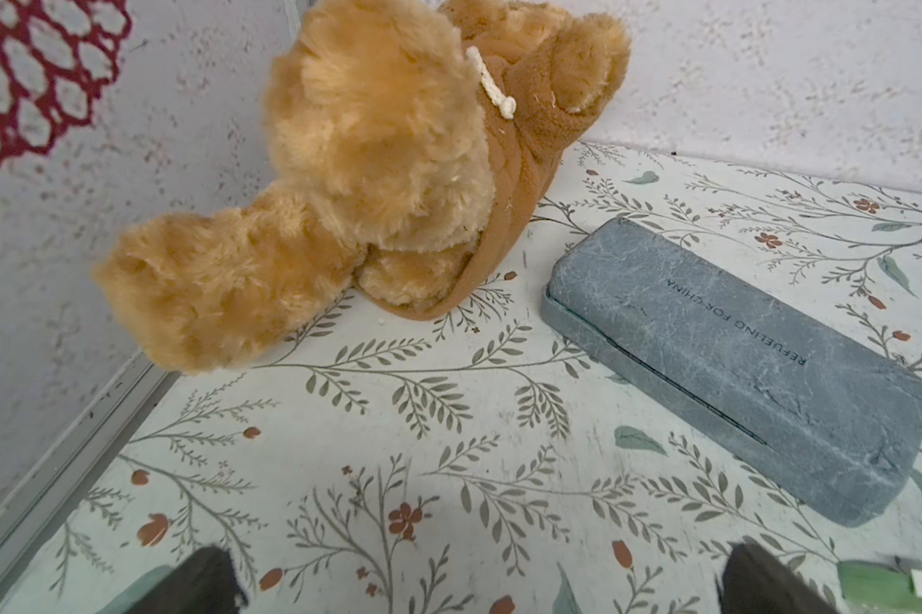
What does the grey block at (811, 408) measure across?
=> 0.069 meters.
